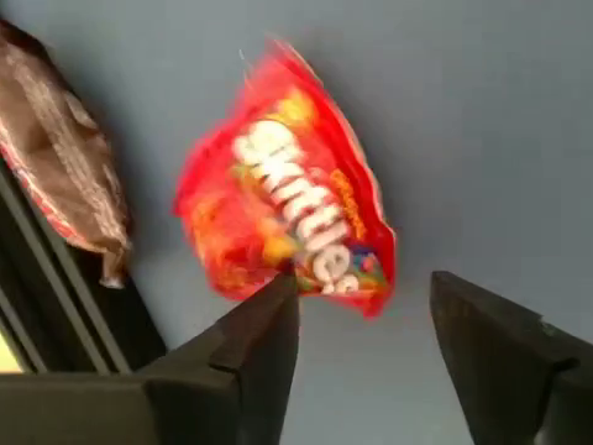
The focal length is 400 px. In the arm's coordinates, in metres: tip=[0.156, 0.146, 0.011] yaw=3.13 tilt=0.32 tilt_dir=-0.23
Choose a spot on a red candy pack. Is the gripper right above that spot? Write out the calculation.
Red candy pack: pixel (293, 229)
Where the gripper would land: (364, 295)
Gap right in the image: about -0.018 m
Gap up in the image: about 0.019 m
Image right, in the arm's axes = (cos(yaw), sin(yaw)) = (cos(3.13), sin(3.13)) = (-1.000, 0.012)
Image up, in the arm's axes = (-sin(yaw), cos(yaw)) = (-0.012, -1.000)
Move = gap right * image right + gap up * image up = -0.018 * (-1.000, 0.012) + 0.019 * (-0.012, -1.000) = (0.018, -0.019) m
Target = tip + move = (0.156, 0.146) + (0.018, -0.019) = (0.174, 0.127) m
Distance to move = sqrt(0.018^2 + (-0.019)^2) = 0.026 m
Lined up (within 0.02 m)? 0.026 >= 0.02, so no
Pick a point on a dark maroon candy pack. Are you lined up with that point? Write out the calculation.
Dark maroon candy pack: pixel (46, 136)
Where the gripper would land: (364, 295)
Gap right in the image: about -0.103 m
Gap up in the image: about 0.042 m
Image right, in the arm's axes = (cos(yaw), sin(yaw)) = (cos(3.13), sin(3.13)) = (-1.000, 0.012)
Image up, in the arm's axes = (-sin(yaw), cos(yaw)) = (-0.012, -1.000)
Move = gap right * image right + gap up * image up = -0.103 * (-1.000, 0.012) + 0.042 * (-0.012, -1.000) = (0.102, -0.043) m
Target = tip + move = (0.156, 0.146) + (0.102, -0.043) = (0.258, 0.103) m
Distance to move = sqrt(0.102^2 + (-0.043)^2) = 0.111 m
Lined up (within 0.02 m)? 0.111 >= 0.02, so no
